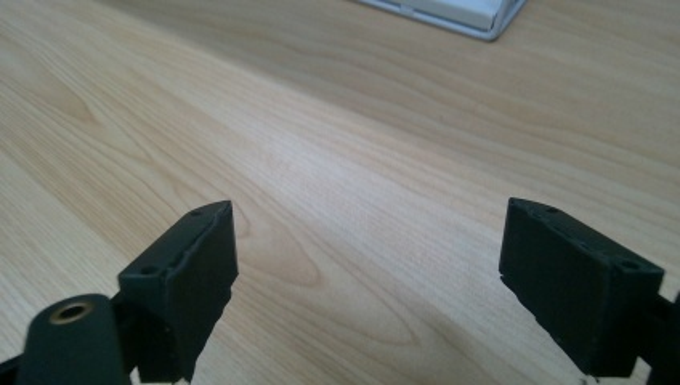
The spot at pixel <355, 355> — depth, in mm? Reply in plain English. The distance between the lens and the spot at pixel <355, 355> is 117 mm.
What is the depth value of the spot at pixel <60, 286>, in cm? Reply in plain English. The depth of the spot at pixel <60, 286> is 13.5 cm.
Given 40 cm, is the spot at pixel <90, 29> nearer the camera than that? Yes.
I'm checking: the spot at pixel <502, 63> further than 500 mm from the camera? No.
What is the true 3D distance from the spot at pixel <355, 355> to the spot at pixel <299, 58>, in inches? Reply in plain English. distance from the spot at pixel <355, 355> to the spot at pixel <299, 58> is roughly 6.7 in
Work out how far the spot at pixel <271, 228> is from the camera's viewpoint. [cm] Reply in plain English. The spot at pixel <271, 228> lies at roughly 14.6 cm from the camera.
